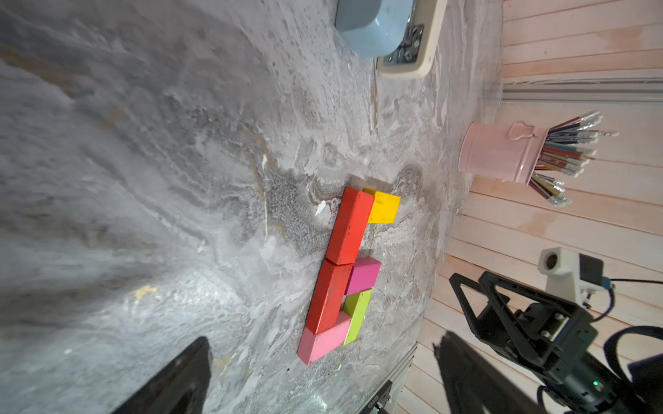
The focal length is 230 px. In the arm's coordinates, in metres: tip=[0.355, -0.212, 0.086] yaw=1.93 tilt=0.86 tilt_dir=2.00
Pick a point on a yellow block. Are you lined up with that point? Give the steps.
Yellow block: pixel (385, 204)
Spot straight below the gripper: (237, 271)
Error right in the picture ≈ 0.149 m
Error up in the picture ≈ -0.002 m
Picture right, in the arm's axes = (cos(yaw), sin(yaw)) = (cos(1.93), sin(1.93)) = (-0.352, 0.936)
Picture up, in the arm's axes = (-sin(yaw), cos(yaw)) = (-0.936, -0.352)
Move = error right × picture right + error up × picture up = 0.149 × (-0.352, 0.936) + (-0.002) × (-0.936, -0.352) = (-0.051, 0.140) m
New position = tip + move = (0.355, -0.212) + (-0.051, 0.140) = (0.304, -0.072) m
Distance to move = √((-0.051)² + 0.140²) = 0.149 m
Lined up (within 0.02 m)? 0.149 ≥ 0.02, so no
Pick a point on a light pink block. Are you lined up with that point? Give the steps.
Light pink block: pixel (316, 345)
Spot straight below the gripper: (237, 271)
Error right in the picture ≈ 0.049 m
Error up in the picture ≈ -0.094 m
Picture right, in the arm's axes = (cos(yaw), sin(yaw)) = (cos(1.93), sin(1.93)) = (-0.352, 0.936)
Picture up, in the arm's axes = (-sin(yaw), cos(yaw)) = (-0.936, -0.352)
Move = error right × picture right + error up × picture up = 0.049 × (-0.352, 0.936) + (-0.094) × (-0.936, -0.352) = (0.071, 0.079) m
New position = tip + move = (0.355, -0.212) + (0.071, 0.079) = (0.426, -0.133) m
Distance to move = √(0.071² + 0.079²) = 0.106 m
Lined up (within 0.02 m)? 0.106 ≥ 0.02, so no
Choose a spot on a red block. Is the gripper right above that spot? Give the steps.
Red block: pixel (355, 207)
Spot straight below the gripper: (237, 271)
Error right in the picture ≈ 0.094 m
Error up in the picture ≈ 0.013 m
Picture right, in the arm's axes = (cos(yaw), sin(yaw)) = (cos(1.93), sin(1.93)) = (-0.352, 0.936)
Picture up, in the arm's axes = (-sin(yaw), cos(yaw)) = (-0.936, -0.352)
Move = error right × picture right + error up × picture up = 0.094 × (-0.352, 0.936) + 0.013 × (-0.936, -0.352) = (-0.045, 0.083) m
New position = tip + move = (0.355, -0.212) + (-0.045, 0.083) = (0.310, -0.129) m
Distance to move = √((-0.045)² + 0.083²) = 0.094 m
Lined up (within 0.02 m)? 0.094 ≥ 0.02, so no
